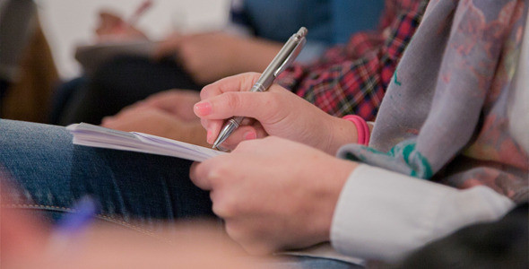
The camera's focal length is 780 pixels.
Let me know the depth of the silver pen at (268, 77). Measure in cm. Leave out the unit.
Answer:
69.2
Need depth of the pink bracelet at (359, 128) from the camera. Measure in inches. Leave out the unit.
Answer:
27.7
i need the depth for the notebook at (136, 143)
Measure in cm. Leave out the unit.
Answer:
59.3
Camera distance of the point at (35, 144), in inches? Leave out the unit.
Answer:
26.3
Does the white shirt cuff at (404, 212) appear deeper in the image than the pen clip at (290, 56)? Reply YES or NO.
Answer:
NO
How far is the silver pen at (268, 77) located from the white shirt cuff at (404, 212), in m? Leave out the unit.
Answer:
0.202
